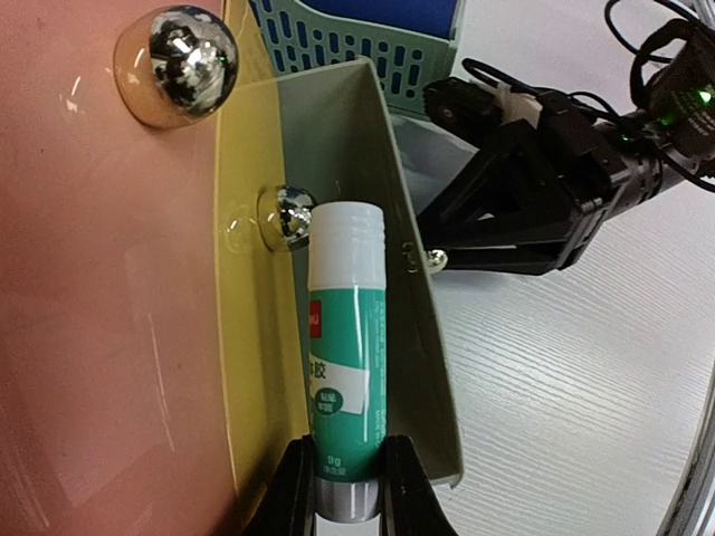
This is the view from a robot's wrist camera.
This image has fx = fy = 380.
Question: Does the point at (441, 501) appear closer to the camera than the point at (345, 376) in this picture?
Answer: No.

Question: Does the point at (492, 474) appear closer to the camera than the point at (514, 47) in this picture?
Answer: Yes.

Question: Does the point at (489, 446) appear closer to the camera than the point at (432, 455) in this picture?
Answer: No.

Question: I want to know how far the point at (331, 343) is from the camera. A rough figure will do.
Answer: Somewhere near 0.09 meters.

Question: Calculate the distance from the point at (441, 501) to the point at (432, 455). A rough figure will do.
Answer: Best guess: 0.12 meters.

